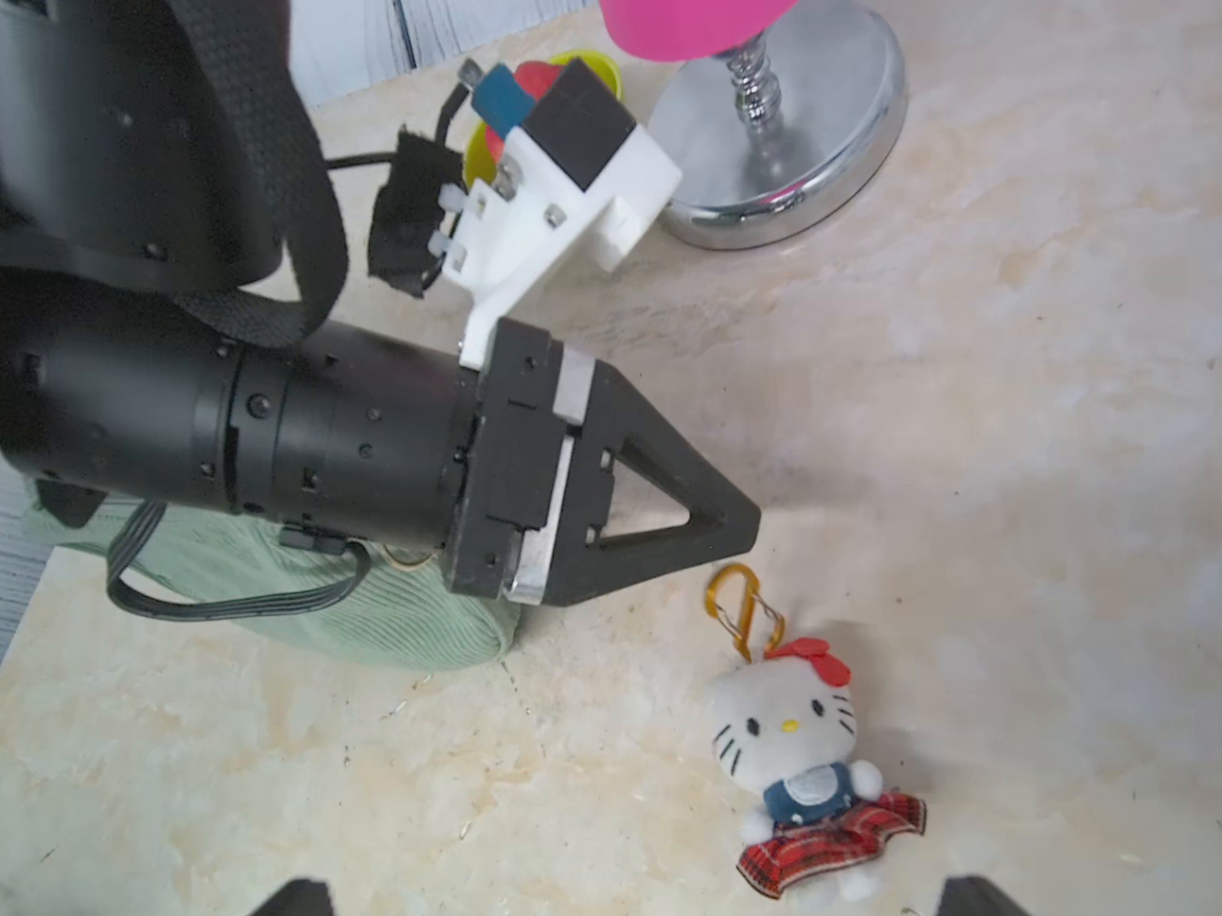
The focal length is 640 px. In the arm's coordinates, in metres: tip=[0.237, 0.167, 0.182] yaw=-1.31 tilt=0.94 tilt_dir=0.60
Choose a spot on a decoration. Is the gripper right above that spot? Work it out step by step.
Decoration: pixel (802, 758)
Going straight down, the gripper lands at: (811, 846)
Offset right in the picture ≈ -0.001 m
Offset up in the picture ≈ 0.025 m
Picture right, in the arm's axes = (cos(yaw), sin(yaw)) = (cos(-1.31), sin(-1.31)) = (0.258, -0.966)
Picture up, in the arm's axes = (-sin(yaw), cos(yaw)) = (0.966, 0.258)
Move = offset right × picture right + offset up × picture up = -0.001 × (0.258, -0.966) + 0.025 × (0.966, 0.258) = (0.024, 0.007) m
New position = tip + move = (0.237, 0.167) + (0.024, 0.007) = (0.261, 0.174) m
Length of the move = √(0.024² + 0.007²) = 0.025 m
Lined up (within 0.02 m)? 0.025 ≥ 0.02, so no
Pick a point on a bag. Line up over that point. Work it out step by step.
Bag: pixel (398, 629)
Going straight down, the gripper lands at: (811, 846)
Offset right in the picture ≈ -0.175 m
Offset up in the picture ≈ 0.080 m
Picture right, in the arm's axes = (cos(yaw), sin(yaw)) = (cos(-1.31), sin(-1.31)) = (0.258, -0.966)
Picture up, in the arm's axes = (-sin(yaw), cos(yaw)) = (0.966, 0.258)
Move = offset right × picture right + offset up × picture up = -0.175 × (0.258, -0.966) + 0.080 × (0.966, 0.258) = (0.032, 0.190) m
New position = tip + move = (0.237, 0.167) + (0.032, 0.190) = (0.269, 0.357) m
Length of the move = √(0.032² + 0.190²) = 0.193 m
Lined up before moving (within 0.02 m)? 0.193 ≥ 0.02, so no
